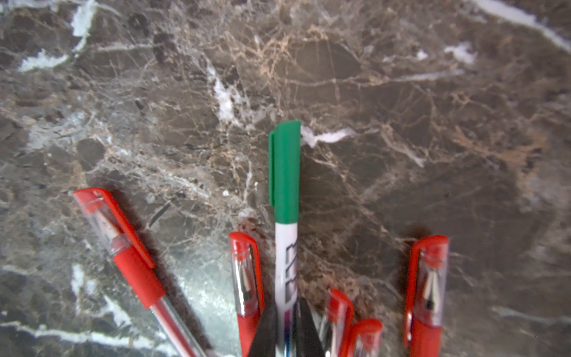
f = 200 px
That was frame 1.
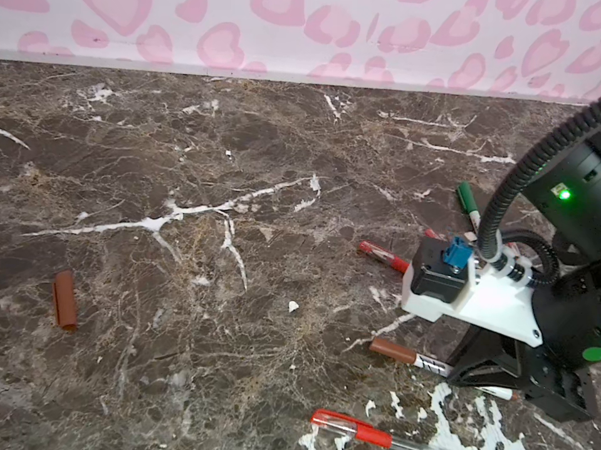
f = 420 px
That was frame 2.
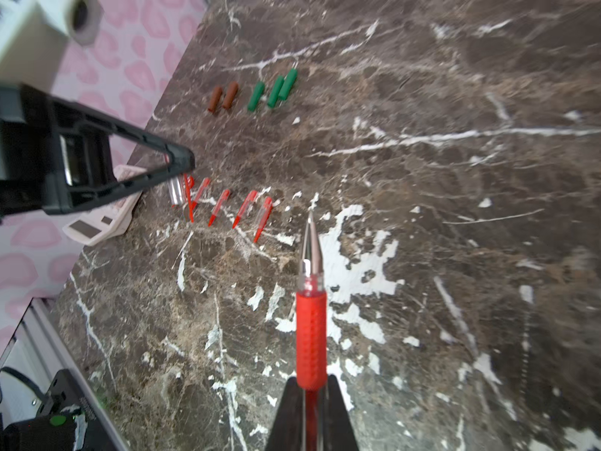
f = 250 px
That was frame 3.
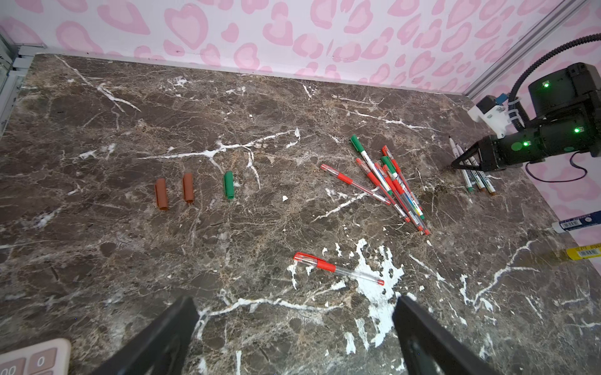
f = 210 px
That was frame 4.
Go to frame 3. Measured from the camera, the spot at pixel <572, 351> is 15.5 centimetres away.
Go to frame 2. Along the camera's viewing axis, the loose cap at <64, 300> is 31.4 centimetres out.
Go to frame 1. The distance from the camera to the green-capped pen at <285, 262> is 8.8 centimetres.
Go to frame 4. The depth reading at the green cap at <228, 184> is 32.8 centimetres.
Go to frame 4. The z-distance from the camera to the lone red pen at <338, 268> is 31.8 centimetres.
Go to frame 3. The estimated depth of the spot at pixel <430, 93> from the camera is 25.4 centimetres.
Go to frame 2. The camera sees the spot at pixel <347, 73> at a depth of 60.4 centimetres.
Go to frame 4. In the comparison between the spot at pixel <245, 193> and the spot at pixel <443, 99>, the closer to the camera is the spot at pixel <245, 193>.
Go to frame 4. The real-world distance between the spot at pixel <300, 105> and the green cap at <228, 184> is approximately 24.5 centimetres.
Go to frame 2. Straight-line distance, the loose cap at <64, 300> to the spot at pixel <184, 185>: 14.8 centimetres.
